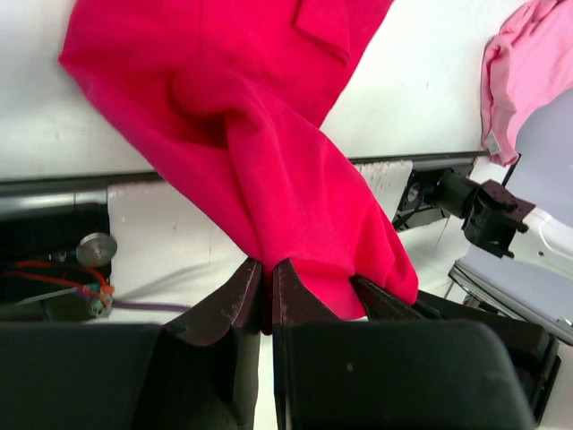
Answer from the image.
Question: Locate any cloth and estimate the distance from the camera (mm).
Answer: <251, 134>, 170 millimeters

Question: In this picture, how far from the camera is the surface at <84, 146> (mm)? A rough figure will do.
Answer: The distance from the camera to the surface at <84, 146> is 235 millimeters.

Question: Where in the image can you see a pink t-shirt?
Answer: <524, 72>

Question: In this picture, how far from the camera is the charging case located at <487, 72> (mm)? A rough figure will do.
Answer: No charging case in view, so I can't say.

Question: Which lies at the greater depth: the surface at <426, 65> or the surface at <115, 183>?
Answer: Of the surface at <426, 65> and the surface at <115, 183>, the more remote from the camera is the surface at <426, 65>.

